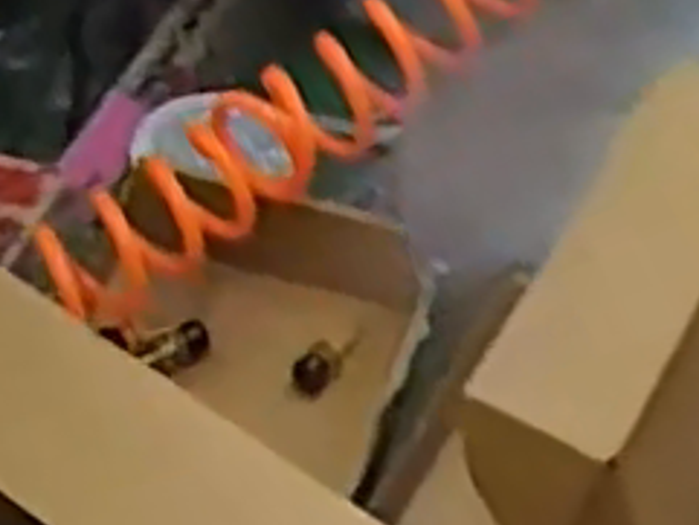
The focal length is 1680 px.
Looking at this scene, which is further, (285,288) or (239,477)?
(285,288)

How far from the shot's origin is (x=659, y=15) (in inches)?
33.12

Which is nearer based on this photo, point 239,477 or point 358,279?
point 239,477

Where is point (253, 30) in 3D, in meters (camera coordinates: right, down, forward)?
(-0.062, -0.151, 1.092)

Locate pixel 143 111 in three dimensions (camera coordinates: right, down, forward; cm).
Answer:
(-12.3, -9.0, 100.0)

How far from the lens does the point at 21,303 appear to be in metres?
0.530

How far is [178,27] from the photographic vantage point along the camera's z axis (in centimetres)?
110.0

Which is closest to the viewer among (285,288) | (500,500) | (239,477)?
(239,477)

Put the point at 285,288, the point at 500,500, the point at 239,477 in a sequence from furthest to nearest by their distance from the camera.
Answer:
the point at 285,288, the point at 500,500, the point at 239,477

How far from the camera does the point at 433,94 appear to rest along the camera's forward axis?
0.876m

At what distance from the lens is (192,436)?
52.3 centimetres

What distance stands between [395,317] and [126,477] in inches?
15.20

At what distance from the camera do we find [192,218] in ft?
2.677

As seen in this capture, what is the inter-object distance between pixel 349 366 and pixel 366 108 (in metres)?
0.135

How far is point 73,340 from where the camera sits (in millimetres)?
526

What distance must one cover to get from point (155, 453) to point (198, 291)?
34.9 centimetres

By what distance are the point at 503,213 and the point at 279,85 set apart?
6.64 inches

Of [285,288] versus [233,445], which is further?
[285,288]

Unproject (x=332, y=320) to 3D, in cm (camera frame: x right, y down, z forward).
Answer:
(-0.9, 3.0, 87.9)

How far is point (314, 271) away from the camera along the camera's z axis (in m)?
0.873

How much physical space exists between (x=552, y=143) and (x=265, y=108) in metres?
0.169

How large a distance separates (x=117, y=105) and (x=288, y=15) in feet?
0.475

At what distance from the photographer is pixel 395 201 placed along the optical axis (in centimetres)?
92.2
